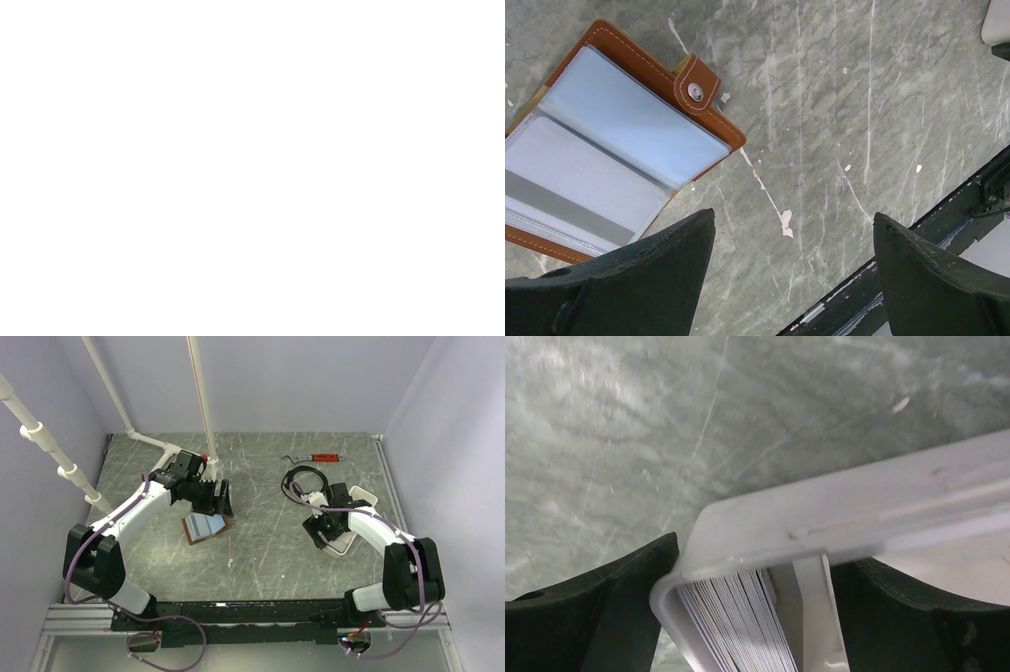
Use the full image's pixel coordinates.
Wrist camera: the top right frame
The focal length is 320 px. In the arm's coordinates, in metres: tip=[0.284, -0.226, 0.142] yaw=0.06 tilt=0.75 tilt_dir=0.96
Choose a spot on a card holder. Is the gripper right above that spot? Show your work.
Card holder: at (607, 146)
Spot straight below the gripper: (717, 155)
Error right in the image ≈ -0.074 m
Error up in the image ≈ 0.018 m
Image right, in the arm's axes = (cos(yaw), sin(yaw)) = (cos(0.06), sin(0.06)) = (0.998, 0.060)
Image up, in the arm's axes = (-sin(yaw), cos(yaw)) = (-0.060, 0.998)
Move = error right * image right + error up * image up = -0.074 * (0.998, 0.060) + 0.018 * (-0.060, 0.998) = (-0.075, 0.014) m
Goal = tip + move = (0.284, -0.226) + (-0.075, 0.014) = (0.209, -0.212) m
Length of the move = sqrt((-0.075)^2 + 0.014^2) = 0.076 m
Lined up (within 0.02 m)? 0.076 >= 0.02, so no
